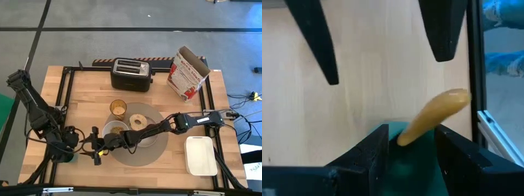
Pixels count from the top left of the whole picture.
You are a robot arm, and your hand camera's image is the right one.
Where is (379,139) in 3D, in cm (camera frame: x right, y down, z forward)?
(-0.6, 1.9, 8.1)

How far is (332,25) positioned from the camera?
0.741 ft

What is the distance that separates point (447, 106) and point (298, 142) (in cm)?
19.8

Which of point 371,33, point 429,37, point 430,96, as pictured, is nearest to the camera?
point 429,37

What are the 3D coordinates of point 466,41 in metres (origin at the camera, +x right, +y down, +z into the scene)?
(0.125, -0.097, 0.298)

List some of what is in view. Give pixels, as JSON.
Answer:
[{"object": "spoon handle", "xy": [433, 117]}]

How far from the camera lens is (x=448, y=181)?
0.084 metres

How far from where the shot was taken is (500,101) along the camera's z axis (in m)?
1.271

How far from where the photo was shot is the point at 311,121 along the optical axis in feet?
0.717

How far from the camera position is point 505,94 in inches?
50.47

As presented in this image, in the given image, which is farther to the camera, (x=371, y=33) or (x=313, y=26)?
(x=371, y=33)

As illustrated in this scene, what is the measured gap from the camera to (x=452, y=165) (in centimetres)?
7.9

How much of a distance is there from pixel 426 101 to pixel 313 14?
0.227m

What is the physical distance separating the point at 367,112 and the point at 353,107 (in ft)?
0.065

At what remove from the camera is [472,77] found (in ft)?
0.984

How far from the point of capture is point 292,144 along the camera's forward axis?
0.212m

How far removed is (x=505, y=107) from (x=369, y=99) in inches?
53.40
